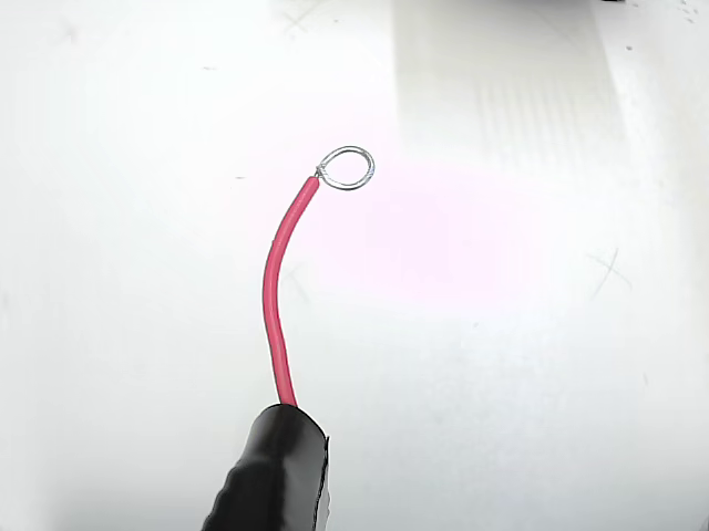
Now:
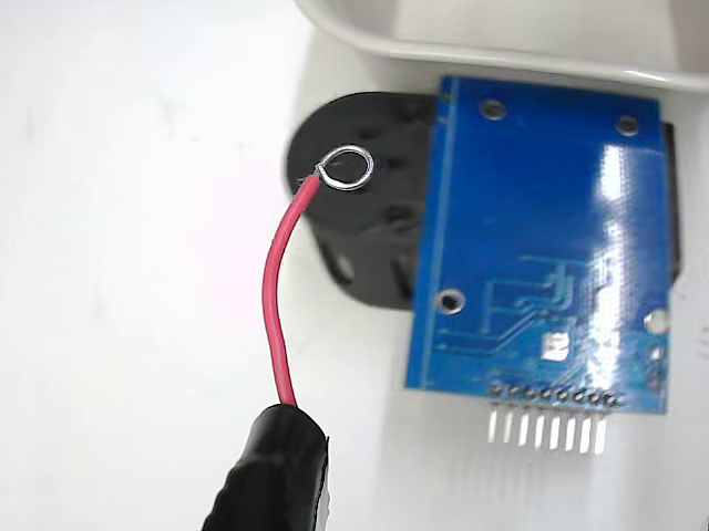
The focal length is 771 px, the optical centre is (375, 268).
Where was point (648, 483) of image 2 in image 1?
[678, 111]
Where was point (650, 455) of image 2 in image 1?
[671, 88]
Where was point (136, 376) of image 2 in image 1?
[123, 74]
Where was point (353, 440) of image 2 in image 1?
[374, 85]
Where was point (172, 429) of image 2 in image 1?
[167, 109]
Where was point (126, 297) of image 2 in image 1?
[109, 16]
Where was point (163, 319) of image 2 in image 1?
[151, 24]
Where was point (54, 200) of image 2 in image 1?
out of view
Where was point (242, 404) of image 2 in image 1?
[246, 73]
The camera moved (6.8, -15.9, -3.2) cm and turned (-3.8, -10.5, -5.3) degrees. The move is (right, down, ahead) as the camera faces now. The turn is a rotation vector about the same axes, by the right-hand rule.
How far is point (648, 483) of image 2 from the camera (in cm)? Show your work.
Match in image 1: (678, 111)
Lens distortion: too large to triangulate
Depth by eye: about 28.6 cm
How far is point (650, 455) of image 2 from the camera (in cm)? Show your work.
Match in image 1: (671, 88)
Lens distortion: too large to triangulate
Depth by eye: about 29.1 cm
